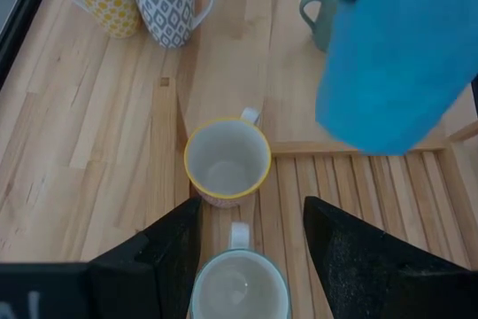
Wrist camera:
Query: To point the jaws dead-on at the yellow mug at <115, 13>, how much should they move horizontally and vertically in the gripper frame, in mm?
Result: 180 millimeters to the left and 117 millimeters up.
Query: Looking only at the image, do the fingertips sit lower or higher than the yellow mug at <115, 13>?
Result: Lower.
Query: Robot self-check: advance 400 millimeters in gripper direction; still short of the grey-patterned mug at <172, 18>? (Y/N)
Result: N.
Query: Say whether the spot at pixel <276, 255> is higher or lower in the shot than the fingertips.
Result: Lower.
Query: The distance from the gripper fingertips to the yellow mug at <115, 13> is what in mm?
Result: 420 millimeters.
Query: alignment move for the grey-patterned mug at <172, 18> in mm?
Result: 95 millimeters to the left and 108 millimeters up.
